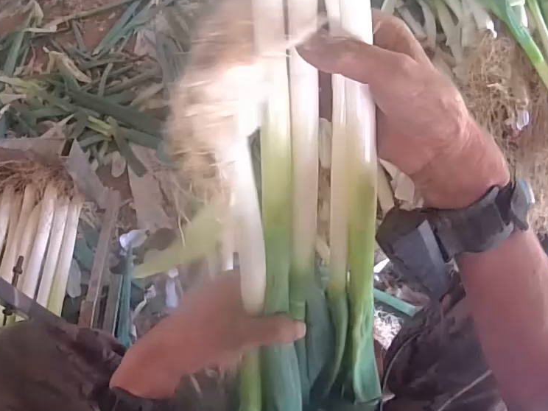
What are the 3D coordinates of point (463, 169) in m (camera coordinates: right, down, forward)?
(0.119, -0.020, 0.267)

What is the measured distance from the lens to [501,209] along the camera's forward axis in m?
0.273

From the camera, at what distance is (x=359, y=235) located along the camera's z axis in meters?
0.343

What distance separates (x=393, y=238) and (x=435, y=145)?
67 millimetres

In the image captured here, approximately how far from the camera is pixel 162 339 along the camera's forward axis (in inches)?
13.25

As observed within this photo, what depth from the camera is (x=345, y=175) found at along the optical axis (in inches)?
12.46

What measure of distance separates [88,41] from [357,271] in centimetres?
128.8

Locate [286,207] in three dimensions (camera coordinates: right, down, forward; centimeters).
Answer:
(0.9, 0.1, 33.5)

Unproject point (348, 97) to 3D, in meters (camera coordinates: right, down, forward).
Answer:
(0.048, -0.068, 0.280)

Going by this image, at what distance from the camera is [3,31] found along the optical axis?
4.370 feet

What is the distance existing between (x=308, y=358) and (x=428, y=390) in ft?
0.469

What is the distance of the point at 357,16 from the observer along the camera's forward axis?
0.250m

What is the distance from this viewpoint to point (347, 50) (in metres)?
0.244

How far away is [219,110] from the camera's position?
0.746 feet

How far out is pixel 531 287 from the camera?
0.911 ft
